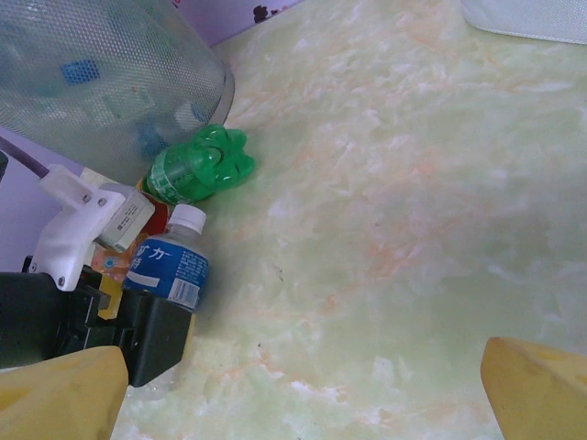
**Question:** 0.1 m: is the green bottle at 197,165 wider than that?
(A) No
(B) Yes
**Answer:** A

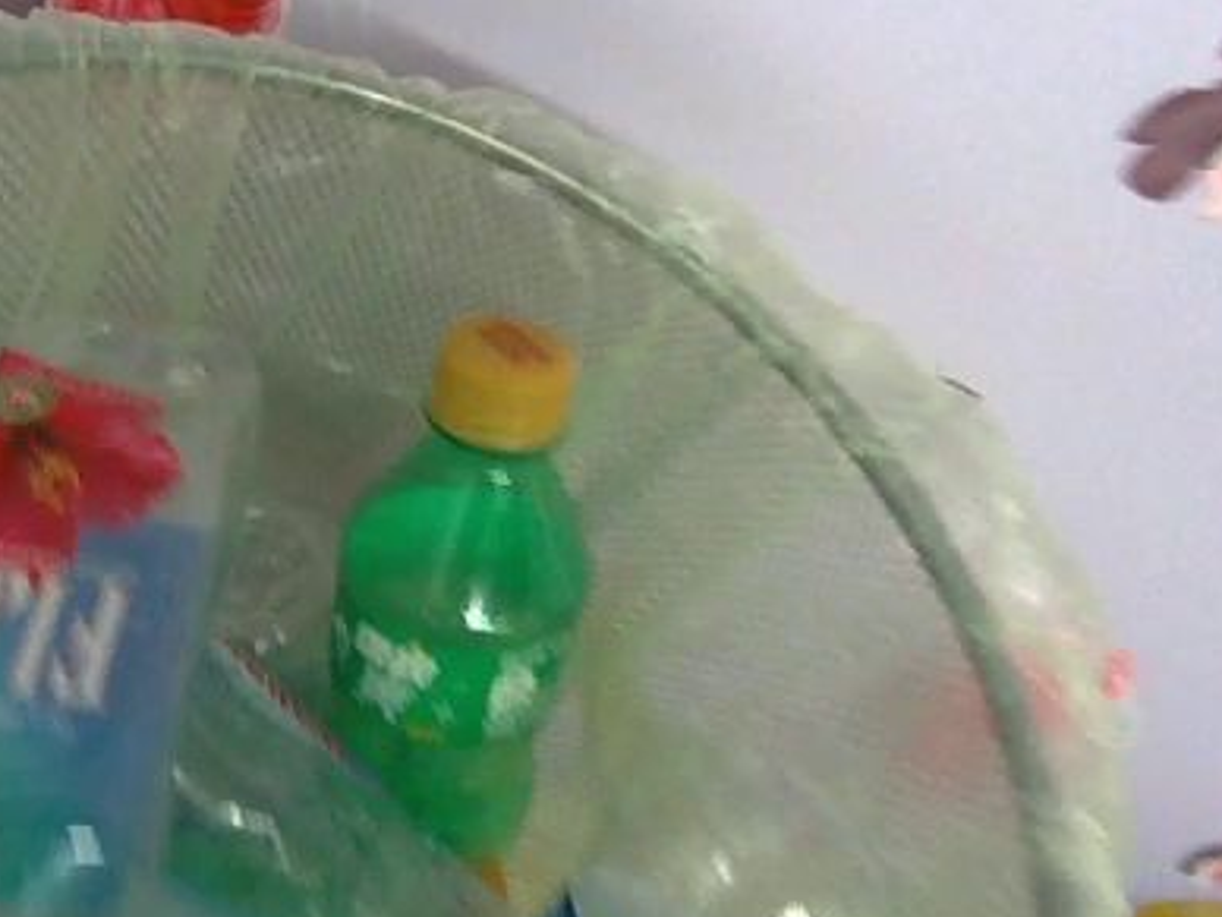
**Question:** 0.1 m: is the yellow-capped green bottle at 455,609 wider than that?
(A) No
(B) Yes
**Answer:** A

